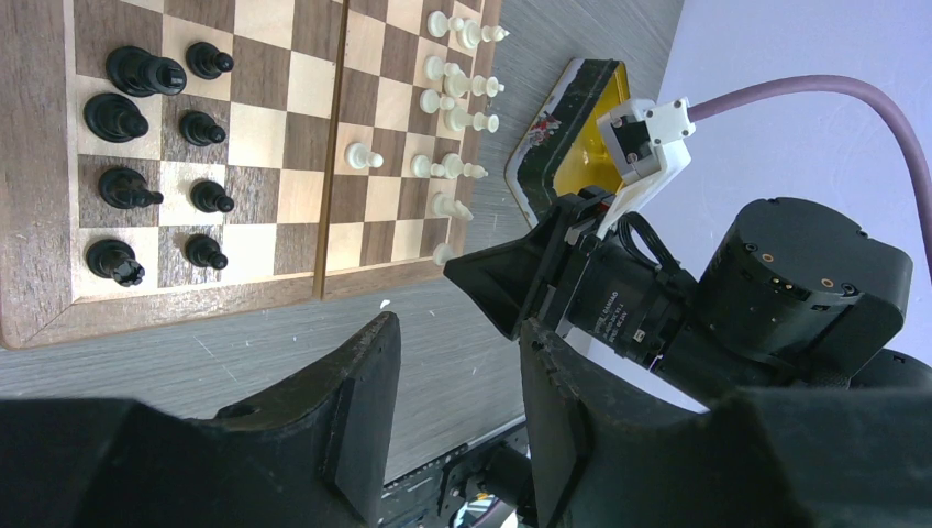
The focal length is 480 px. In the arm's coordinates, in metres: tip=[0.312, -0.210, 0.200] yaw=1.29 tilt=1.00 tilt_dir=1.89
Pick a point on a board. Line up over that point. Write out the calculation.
Board: pixel (383, 230)
Where the gripper would land: (214, 231)
Gap right in the image ~ 0.111 m
Gap up in the image ~ -0.025 m
Image right, in the arm's axes = (cos(yaw), sin(yaw)) = (cos(1.29), sin(1.29)) = (0.277, 0.961)
Image up, in the arm's axes = (-sin(yaw), cos(yaw)) = (-0.961, 0.277)
Move = gap right * image right + gap up * image up = 0.111 * (0.277, 0.961) + (-0.025) * (-0.961, 0.277) = (0.055, 0.100) m
New position = tip + move = (0.312, -0.210) + (0.055, 0.100) = (0.367, -0.110) m
Distance to move = sqrt(0.055**2 + 0.100**2) = 0.114 m
Lined up to begin with (within 0.02 m)? 0.114 >= 0.02, so no
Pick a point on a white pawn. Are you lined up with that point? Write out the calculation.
White pawn: pixel (364, 158)
Where the gripper would land: (214, 231)
Gap right in the image ~ 0.094 m
Gap up in the image ~ 0.026 m
Image right, in the arm's axes = (cos(yaw), sin(yaw)) = (cos(1.29), sin(1.29)) = (0.277, 0.961)
Image up, in the arm's axes = (-sin(yaw), cos(yaw)) = (-0.961, 0.277)
Move = gap right * image right + gap up * image up = 0.094 * (0.277, 0.961) + 0.026 * (-0.961, 0.277) = (0.001, 0.098) m
New position = tip + move = (0.312, -0.210) + (0.001, 0.098) = (0.313, -0.112) m
Distance to move = sqrt(0.001**2 + 0.098**2) = 0.098 m
Lined up (within 0.02 m)? 0.098 >= 0.02, so no
